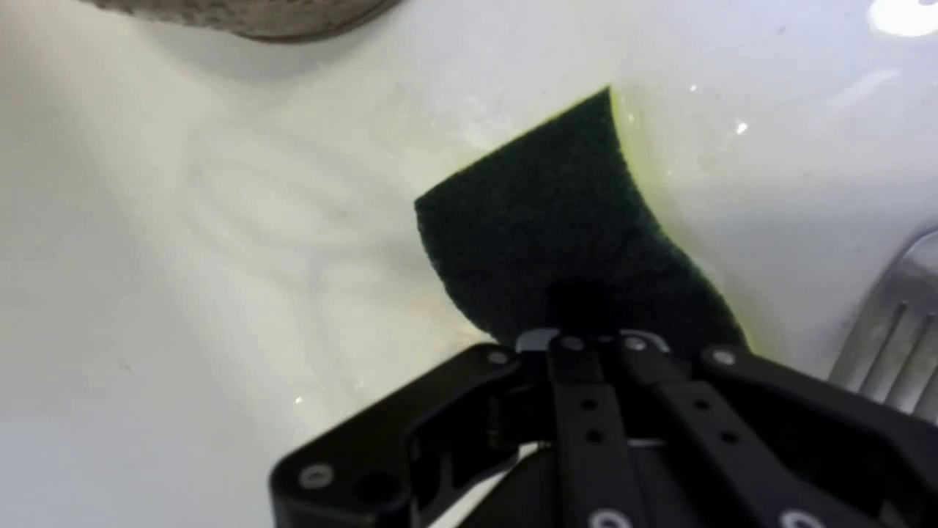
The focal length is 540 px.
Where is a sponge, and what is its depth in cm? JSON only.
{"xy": [555, 255], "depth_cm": 16.1}
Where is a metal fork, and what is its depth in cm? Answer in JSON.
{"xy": [887, 361], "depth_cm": 14.5}
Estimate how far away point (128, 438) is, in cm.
21.9
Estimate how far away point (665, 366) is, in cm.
11.8
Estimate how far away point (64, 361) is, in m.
0.220
